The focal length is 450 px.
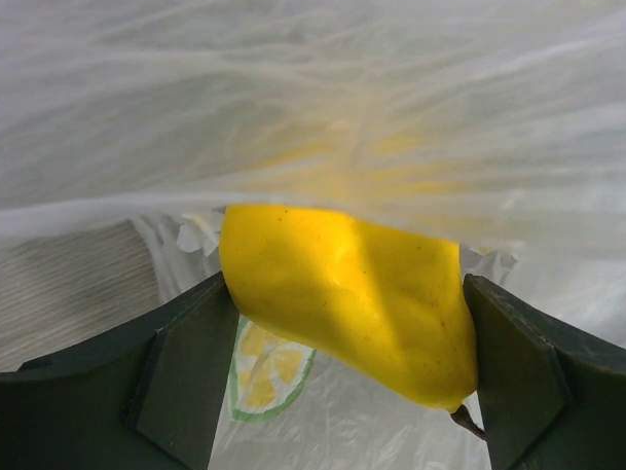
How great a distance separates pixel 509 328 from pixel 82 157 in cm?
18.0

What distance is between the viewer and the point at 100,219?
20.0cm

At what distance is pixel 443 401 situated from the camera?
0.113m

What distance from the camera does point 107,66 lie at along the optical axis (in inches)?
7.69

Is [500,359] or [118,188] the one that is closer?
[500,359]

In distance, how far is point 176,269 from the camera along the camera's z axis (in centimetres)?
21.0

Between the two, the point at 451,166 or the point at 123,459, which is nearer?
the point at 123,459

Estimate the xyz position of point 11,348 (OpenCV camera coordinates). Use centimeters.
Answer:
(-12.3, 4.7, 19.5)

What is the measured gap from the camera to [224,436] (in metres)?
0.224

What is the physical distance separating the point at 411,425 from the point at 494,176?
152 millimetres

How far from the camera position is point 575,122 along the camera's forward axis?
0.238 m

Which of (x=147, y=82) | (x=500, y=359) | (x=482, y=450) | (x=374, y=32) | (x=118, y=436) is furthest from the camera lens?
(x=482, y=450)

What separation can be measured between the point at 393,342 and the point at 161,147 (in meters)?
0.141

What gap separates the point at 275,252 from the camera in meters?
0.121

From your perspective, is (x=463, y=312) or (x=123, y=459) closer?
(x=123, y=459)

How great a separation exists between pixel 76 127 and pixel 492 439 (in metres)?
0.194

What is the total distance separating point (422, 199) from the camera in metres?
0.240

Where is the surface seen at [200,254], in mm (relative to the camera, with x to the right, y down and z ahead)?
(-51, 9, 210)

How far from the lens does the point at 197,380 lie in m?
0.113

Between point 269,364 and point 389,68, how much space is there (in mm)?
160

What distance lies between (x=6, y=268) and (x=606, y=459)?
213 mm

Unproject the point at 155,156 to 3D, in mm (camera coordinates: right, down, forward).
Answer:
(-69, -34, 202)

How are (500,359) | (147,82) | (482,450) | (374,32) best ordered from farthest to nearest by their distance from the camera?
(482,450) → (374,32) → (147,82) → (500,359)
